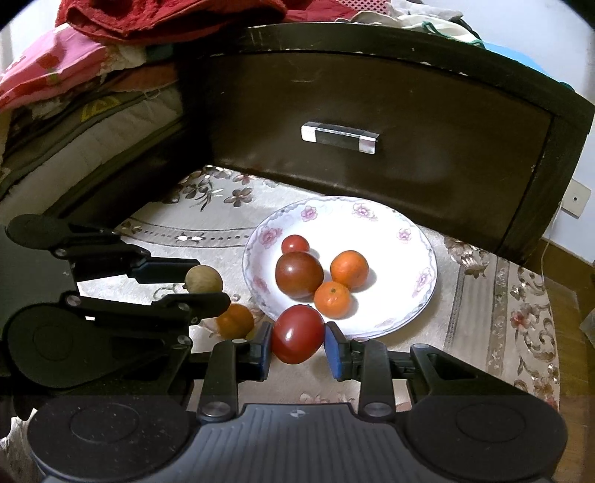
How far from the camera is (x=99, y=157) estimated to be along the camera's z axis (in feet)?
0.96

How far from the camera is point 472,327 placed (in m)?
0.22

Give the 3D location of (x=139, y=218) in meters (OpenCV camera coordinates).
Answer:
(-0.237, -0.065, 0.355)

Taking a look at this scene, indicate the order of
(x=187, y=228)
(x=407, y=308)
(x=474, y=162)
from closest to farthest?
(x=407, y=308) → (x=474, y=162) → (x=187, y=228)

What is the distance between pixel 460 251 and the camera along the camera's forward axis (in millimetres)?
284

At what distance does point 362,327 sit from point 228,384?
0.17m

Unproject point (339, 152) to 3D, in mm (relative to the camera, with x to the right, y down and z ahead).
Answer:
(49, -135, 319)

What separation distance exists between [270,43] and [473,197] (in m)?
0.30

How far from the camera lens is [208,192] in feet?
1.29

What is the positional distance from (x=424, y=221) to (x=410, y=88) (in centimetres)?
16.5

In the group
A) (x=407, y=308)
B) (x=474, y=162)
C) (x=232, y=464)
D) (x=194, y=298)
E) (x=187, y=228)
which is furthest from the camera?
(x=187, y=228)

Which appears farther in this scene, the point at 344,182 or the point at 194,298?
the point at 344,182

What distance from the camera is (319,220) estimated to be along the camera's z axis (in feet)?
1.03

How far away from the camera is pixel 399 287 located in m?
0.25

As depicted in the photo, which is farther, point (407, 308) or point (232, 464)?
point (407, 308)

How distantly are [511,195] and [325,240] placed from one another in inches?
8.85

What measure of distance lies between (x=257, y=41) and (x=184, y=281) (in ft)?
0.95

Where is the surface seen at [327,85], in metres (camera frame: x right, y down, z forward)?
(0.031, -0.199, 0.263)

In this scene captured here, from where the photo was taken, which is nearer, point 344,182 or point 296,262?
point 296,262

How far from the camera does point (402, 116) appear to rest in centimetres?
24.9

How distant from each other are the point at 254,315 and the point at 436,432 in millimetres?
218

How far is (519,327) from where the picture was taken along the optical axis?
0.694 ft

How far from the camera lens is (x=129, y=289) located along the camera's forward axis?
26.7 cm
